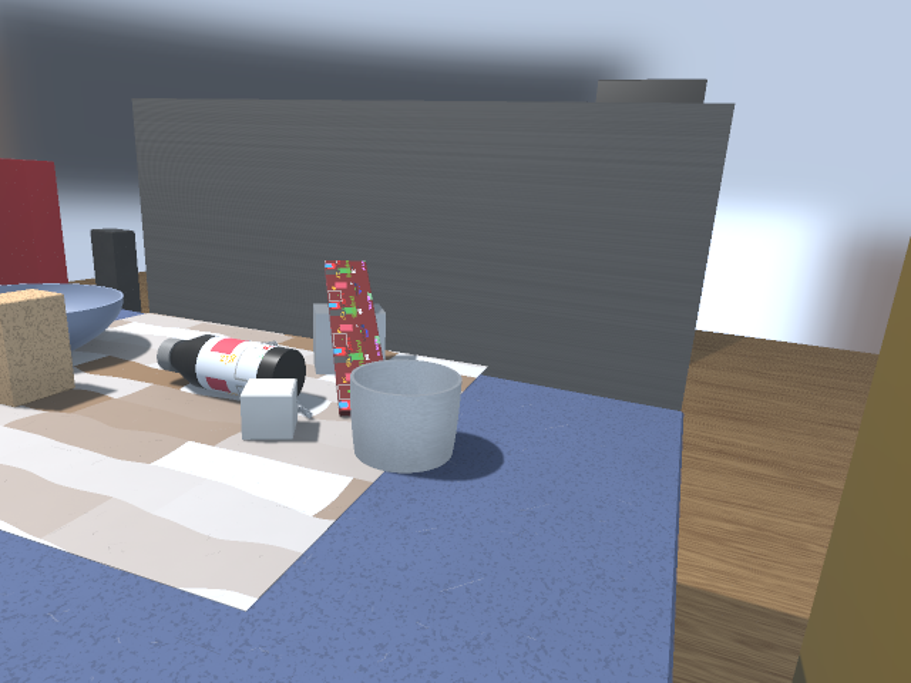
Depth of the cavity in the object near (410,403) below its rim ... 5.4 cm
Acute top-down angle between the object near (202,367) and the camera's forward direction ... 71 deg
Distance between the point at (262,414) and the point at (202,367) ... 10.3 cm
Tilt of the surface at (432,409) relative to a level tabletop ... 89 deg
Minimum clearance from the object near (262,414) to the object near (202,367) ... 1.5 cm
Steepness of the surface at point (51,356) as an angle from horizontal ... 90 deg
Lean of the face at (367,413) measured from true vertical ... 2 deg
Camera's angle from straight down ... 75 deg
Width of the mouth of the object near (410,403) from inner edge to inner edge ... 7.3 cm
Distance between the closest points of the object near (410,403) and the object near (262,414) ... 4.3 cm
